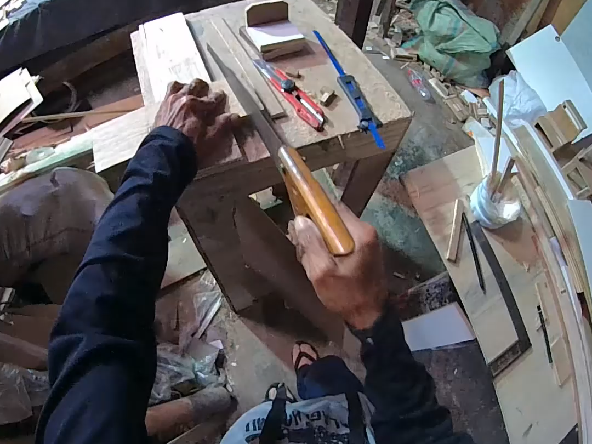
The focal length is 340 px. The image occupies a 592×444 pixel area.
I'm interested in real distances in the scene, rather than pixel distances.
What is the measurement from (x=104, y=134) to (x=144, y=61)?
0.603 ft

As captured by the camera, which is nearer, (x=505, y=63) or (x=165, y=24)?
(x=165, y=24)

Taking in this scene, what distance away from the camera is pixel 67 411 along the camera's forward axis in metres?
0.181

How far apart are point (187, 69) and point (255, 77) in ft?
0.374

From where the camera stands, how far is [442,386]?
1228mm

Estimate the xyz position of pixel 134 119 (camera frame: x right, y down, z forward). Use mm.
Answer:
(-234, -154, 439)

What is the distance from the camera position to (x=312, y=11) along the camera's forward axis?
2.017 ft

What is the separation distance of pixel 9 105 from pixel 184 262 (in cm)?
92.1

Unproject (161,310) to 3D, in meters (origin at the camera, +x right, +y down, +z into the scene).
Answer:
(-0.549, 0.369, 1.285)

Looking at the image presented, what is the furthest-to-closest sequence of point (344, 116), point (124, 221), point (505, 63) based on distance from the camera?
point (505, 63) > point (344, 116) > point (124, 221)

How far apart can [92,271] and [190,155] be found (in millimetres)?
182

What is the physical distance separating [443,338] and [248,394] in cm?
76.2

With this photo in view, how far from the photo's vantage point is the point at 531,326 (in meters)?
0.477

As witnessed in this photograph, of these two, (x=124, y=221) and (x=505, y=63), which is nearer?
(x=124, y=221)

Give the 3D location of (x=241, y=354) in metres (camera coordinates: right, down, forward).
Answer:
(-0.207, 0.530, 1.258)

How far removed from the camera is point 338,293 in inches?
11.13

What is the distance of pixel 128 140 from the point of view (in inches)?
16.51

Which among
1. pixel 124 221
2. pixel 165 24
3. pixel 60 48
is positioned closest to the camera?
pixel 124 221

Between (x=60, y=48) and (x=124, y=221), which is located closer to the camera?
(x=124, y=221)

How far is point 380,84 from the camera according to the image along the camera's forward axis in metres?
0.530

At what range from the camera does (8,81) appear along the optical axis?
2.597 ft

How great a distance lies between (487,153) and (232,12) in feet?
1.928

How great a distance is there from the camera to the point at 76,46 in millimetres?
1452
